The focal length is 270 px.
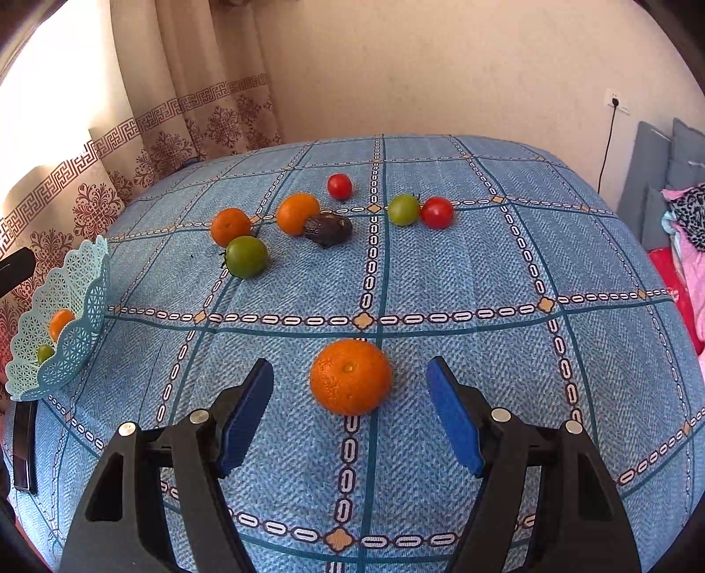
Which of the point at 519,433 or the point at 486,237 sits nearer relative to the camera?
the point at 519,433

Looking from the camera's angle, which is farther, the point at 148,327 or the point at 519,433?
the point at 148,327

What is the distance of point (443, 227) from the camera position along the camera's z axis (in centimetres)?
21.6

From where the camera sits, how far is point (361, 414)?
0.13 metres

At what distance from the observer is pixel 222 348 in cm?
16.4

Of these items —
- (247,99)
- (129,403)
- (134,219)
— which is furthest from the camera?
(247,99)

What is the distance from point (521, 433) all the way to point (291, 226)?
0.711 ft

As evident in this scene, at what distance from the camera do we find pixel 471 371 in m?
0.13

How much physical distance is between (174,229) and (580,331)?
0.41 metres

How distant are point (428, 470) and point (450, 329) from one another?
3.28 inches

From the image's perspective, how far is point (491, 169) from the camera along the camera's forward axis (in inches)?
10.78

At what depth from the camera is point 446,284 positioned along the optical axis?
179 millimetres

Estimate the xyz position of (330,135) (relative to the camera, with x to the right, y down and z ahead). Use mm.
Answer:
(-76, -628, 974)

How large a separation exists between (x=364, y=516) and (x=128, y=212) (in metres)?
0.55

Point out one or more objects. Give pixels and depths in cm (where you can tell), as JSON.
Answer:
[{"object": "green tomato", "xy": [246, 257], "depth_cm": 19.4}, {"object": "loose orange", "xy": [350, 377], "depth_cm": 11.5}, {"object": "red tomato", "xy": [339, 186], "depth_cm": 25.3}, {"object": "dark avocado", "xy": [328, 229], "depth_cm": 20.3}, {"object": "blue checked tablecloth", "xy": [485, 273], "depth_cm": 17.8}, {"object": "cable", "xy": [606, 146]}]

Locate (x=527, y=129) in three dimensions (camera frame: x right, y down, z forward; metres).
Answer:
(0.705, -0.642, 0.766)

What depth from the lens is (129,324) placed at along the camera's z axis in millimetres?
186

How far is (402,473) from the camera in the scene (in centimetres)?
10.6
